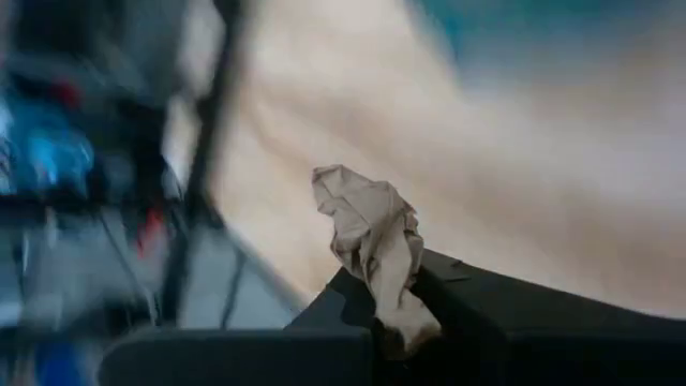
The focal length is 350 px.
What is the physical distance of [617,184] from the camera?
0.235 meters

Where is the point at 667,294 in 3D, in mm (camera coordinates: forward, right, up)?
(217, 204, -63)

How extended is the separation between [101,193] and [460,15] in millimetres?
540

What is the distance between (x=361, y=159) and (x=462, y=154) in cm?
11.7

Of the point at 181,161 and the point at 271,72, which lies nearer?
the point at 271,72

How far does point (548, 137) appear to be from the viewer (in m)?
0.265

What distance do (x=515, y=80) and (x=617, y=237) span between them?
0.458ft

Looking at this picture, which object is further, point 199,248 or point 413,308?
point 199,248

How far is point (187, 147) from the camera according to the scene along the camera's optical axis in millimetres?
637

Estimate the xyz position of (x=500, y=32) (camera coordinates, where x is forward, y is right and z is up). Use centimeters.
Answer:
(29.1, 13.2, 13.7)

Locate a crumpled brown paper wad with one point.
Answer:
[369,232]

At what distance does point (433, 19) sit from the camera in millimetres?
334

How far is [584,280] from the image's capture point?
0.246 metres

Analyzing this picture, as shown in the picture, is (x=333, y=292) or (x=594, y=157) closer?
(x=333, y=292)

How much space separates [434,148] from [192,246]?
512mm

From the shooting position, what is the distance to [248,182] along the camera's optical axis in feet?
1.770

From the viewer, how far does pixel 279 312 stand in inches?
18.83

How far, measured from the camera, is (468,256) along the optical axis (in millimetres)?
304
